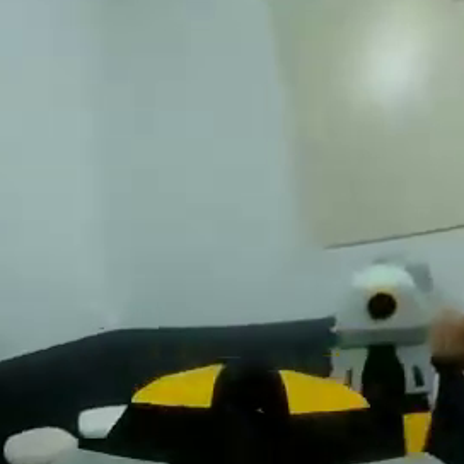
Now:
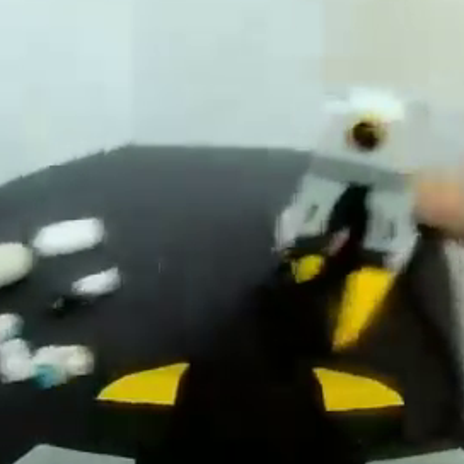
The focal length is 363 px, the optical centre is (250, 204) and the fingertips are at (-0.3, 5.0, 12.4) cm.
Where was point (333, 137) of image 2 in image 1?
[354, 312]
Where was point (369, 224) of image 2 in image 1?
[405, 378]
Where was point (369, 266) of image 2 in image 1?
[413, 410]
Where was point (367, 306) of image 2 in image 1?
[423, 439]
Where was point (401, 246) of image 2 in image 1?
[430, 386]
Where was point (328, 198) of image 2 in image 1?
[358, 362]
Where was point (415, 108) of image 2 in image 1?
[416, 271]
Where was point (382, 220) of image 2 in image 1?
[409, 370]
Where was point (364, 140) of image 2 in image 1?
[382, 309]
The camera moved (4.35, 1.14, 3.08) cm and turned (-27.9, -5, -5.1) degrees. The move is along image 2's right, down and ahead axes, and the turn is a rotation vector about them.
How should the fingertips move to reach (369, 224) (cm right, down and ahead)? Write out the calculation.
Same point in image 1: (405, 378)
Lens distortion: too large to triangulate
Depth ≈ 23.6 cm
Right of the camera ≈ 8.1 cm
Down from the camera ≈ 1.3 cm
From the fingertips = (right, down, depth) − fingertips = (8.1, 1.3, 23.6) − (-0.3, 5.0, 12.4) = (8.4, -3.7, 11.2) cm
Between the fingers? no
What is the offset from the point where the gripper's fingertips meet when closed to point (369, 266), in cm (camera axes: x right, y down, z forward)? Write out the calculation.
Same point in image 1: (413, 410)
Lens distortion: too large to triangulate
Depth ≈ 20.9 cm
Right of the camera ≈ 7.2 cm
Down from the camera ≈ 3.8 cm
From the fingertips = (right, down, depth) − fingertips = (7.2, 3.8, 20.9) − (-0.3, 5.0, 12.4) = (7.5, -1.2, 8.5) cm
Between the fingers? no
